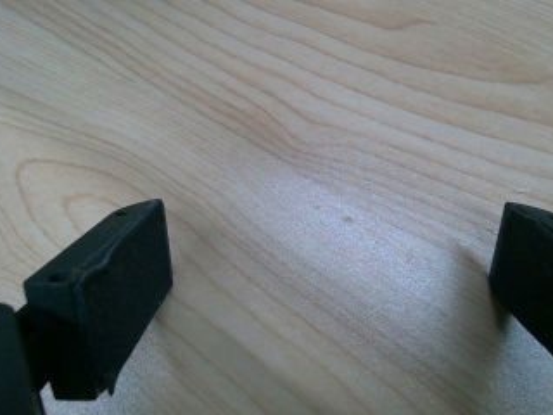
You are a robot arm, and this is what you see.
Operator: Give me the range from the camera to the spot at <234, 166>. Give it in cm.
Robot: 11.5cm.
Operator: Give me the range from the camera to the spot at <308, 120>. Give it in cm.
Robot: 12.2cm.
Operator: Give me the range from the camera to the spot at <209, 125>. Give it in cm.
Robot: 12.3cm.
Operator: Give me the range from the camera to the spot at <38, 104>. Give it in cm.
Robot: 13.1cm.
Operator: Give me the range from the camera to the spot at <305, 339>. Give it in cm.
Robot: 9.2cm.
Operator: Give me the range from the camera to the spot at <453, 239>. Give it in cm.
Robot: 10.1cm.
